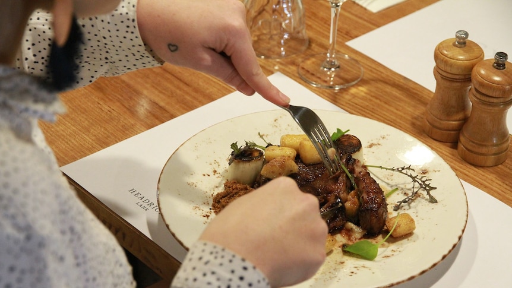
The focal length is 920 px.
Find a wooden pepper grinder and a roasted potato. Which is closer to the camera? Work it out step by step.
Wooden pepper grinder: at (452, 87), depth ≈ 92.3 cm
Roasted potato: at (279, 167), depth ≈ 83.2 cm
Depths: 83.2 < 92.3
Answer: roasted potato
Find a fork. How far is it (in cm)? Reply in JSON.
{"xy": [316, 135], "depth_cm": 84.3}
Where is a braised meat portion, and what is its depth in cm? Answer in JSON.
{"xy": [331, 190], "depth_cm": 82.5}
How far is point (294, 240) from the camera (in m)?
0.663
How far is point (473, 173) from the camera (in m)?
0.912
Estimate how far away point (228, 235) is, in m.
0.654
